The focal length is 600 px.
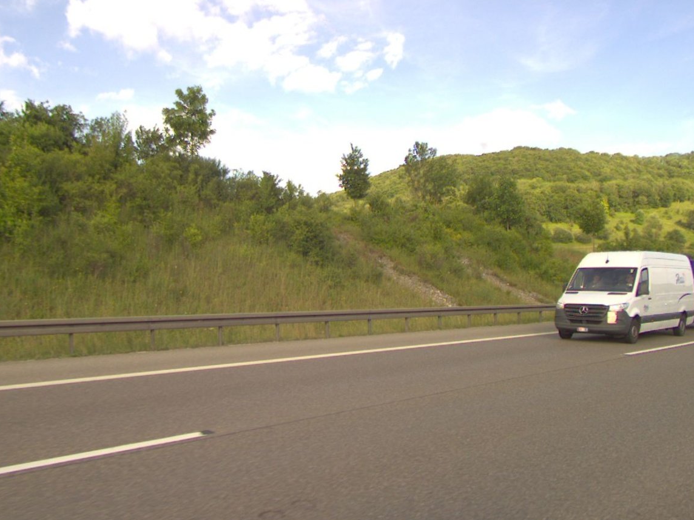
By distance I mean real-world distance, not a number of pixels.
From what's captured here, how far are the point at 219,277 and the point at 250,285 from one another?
4.14 ft

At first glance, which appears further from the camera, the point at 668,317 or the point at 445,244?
the point at 445,244

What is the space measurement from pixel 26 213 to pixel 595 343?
60.4ft

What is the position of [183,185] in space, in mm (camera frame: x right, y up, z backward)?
(-8326, 3704, -30004)

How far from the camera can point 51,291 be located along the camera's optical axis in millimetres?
16718

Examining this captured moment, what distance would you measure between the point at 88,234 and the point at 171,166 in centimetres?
1327

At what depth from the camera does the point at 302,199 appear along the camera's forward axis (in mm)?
35124

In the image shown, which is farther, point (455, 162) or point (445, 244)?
point (455, 162)

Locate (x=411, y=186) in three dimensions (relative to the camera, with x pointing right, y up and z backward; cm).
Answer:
(786, 888, -7837)

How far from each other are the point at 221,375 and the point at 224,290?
41.6 ft

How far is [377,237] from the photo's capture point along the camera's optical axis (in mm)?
37443

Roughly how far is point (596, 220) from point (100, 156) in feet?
175

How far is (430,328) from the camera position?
20326 millimetres

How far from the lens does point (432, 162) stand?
258ft

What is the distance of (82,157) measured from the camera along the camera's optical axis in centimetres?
2582

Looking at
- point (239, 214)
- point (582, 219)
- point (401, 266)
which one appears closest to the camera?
point (239, 214)

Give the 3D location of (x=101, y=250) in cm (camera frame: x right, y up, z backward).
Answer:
(-809, 33, -1899)

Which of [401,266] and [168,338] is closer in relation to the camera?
[168,338]

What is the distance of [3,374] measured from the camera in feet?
29.1

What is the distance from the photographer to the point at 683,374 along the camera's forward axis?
11.0 m

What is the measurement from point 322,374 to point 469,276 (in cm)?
2793

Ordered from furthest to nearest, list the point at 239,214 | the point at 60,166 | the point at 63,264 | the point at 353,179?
the point at 353,179 → the point at 239,214 → the point at 60,166 → the point at 63,264

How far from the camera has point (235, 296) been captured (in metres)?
21.8
